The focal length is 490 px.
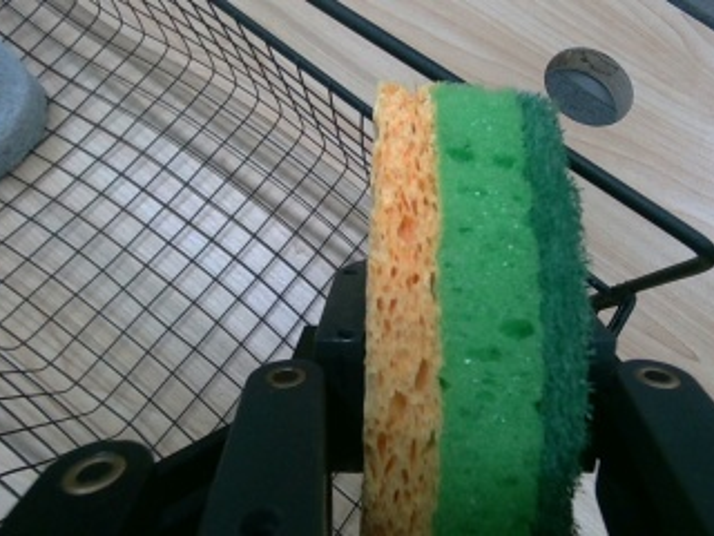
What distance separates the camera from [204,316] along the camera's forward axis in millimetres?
209

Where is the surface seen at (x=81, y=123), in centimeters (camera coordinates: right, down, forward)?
(-12.6, -6.6, 23.4)

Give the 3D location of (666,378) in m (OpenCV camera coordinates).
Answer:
(0.047, 0.017, 0.069)

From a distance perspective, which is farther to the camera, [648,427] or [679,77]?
[679,77]

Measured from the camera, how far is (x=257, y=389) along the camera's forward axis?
2.79 inches

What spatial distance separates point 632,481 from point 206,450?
5.9 cm

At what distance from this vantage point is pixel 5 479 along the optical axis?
192mm

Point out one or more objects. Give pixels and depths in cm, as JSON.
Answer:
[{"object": "round grey disc", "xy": [587, 85], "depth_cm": 26.1}]

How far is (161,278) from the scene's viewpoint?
213 mm

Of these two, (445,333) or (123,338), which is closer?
(445,333)

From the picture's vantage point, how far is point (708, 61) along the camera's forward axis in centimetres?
25.4

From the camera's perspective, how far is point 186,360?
20.4cm

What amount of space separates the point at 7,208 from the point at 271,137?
0.12 metres

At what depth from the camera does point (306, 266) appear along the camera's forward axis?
216 millimetres

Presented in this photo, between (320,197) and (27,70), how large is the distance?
0.15 m

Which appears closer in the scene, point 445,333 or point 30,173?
point 445,333

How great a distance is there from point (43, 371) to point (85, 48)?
15.3 cm

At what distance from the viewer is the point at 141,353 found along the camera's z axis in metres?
0.20
